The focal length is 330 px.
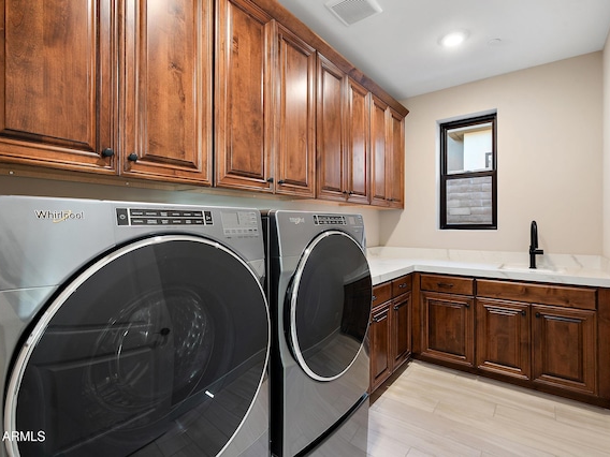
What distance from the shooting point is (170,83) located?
4.56ft

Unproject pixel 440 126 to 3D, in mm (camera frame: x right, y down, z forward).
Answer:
(1448, -1089, 3419)

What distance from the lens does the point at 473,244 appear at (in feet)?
10.4

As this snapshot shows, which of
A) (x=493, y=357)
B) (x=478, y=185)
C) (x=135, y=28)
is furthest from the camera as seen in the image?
(x=478, y=185)

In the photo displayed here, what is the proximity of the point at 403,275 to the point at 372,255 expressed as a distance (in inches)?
39.2

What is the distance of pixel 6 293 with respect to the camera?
0.58m

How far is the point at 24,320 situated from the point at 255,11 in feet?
5.82

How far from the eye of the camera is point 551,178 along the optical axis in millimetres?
2767

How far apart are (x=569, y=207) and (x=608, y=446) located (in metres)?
1.76

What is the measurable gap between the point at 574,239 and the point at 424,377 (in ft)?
5.57

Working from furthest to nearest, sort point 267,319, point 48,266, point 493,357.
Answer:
point 493,357
point 267,319
point 48,266

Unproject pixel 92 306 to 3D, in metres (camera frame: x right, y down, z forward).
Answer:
(-0.43, 0.16, 0.67)

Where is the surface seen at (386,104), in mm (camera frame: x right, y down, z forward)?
(785, -1194, 3111)

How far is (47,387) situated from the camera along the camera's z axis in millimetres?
618

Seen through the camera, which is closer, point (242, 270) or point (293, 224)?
point (242, 270)

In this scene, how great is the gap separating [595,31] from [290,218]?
9.10 feet

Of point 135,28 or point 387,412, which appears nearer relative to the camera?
point 135,28

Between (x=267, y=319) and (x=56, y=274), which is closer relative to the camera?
(x=56, y=274)

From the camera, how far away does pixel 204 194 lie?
6.36ft

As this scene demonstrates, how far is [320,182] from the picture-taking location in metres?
2.26

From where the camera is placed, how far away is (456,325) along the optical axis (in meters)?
2.65

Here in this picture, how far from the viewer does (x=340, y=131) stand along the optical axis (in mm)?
2463

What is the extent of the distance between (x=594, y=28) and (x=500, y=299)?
6.75 feet
